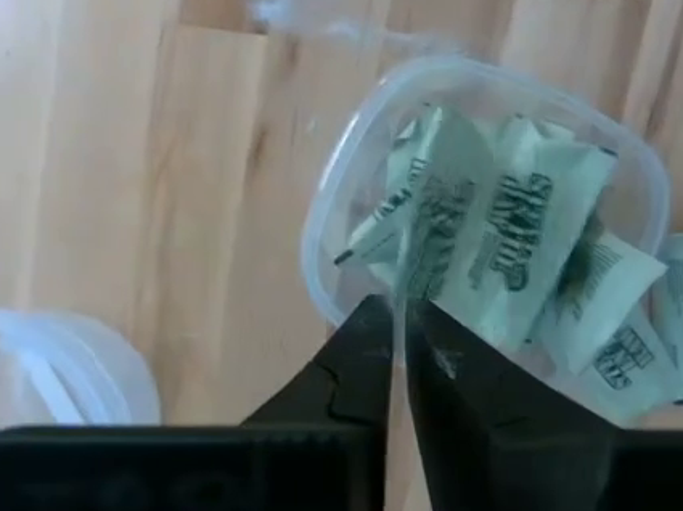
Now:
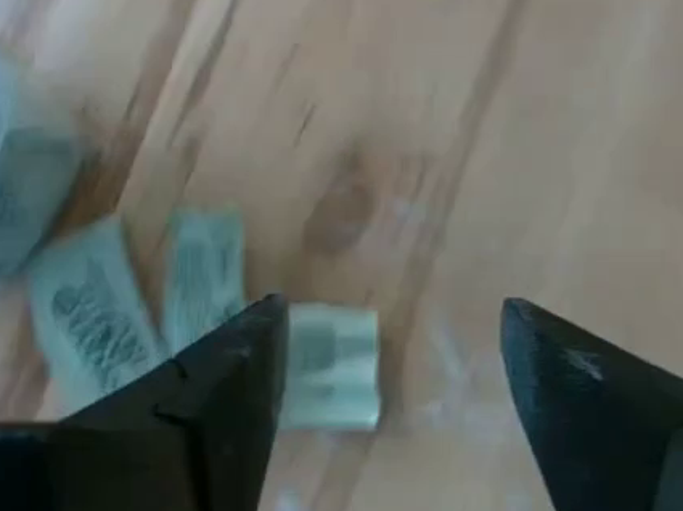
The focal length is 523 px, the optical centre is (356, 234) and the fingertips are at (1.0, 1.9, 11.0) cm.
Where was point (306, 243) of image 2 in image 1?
out of view
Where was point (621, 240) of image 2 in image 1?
out of view
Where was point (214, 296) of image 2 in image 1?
out of view
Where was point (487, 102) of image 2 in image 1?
out of view
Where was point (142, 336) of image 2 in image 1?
[649, 343]
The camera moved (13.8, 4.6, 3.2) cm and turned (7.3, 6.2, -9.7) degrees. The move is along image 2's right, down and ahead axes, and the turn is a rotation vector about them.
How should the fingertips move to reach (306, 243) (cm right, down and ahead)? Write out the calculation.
Match in image 1: out of view, so can't triangulate
Depth ≈ 15.7 cm
Right of the camera = (x - centre x) * depth / focal length = (306 - 356) * 15.7 / 523 = -1.5 cm
Down from the camera = (y - centre y) * depth / focal length = (243 - 234) * 15.7 / 523 = 0.3 cm
From the fingertips = (right, down, depth) - fingertips = (-1.5, 0.3, 15.7) - (1.0, 1.9, 11.0) = (-2.5, -1.6, 4.7) cm
Is that point where the fingertips would close? no
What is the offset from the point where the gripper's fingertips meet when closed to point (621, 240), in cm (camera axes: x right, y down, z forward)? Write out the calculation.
Match in image 1: out of view, so can't triangulate
Depth ≈ 15.1 cm
Right of the camera = (x - centre x) * depth / focal length = (621 - 356) * 15.1 / 523 = 7.7 cm
Down from the camera = (y - centre y) * depth / focal length = (240 - 234) * 15.1 / 523 = 0.2 cm
From the fingertips = (right, down, depth) - fingertips = (7.7, 0.2, 15.1) - (1.0, 1.9, 11.0) = (6.7, -1.7, 4.1) cm
Is that point where the fingertips would close? no
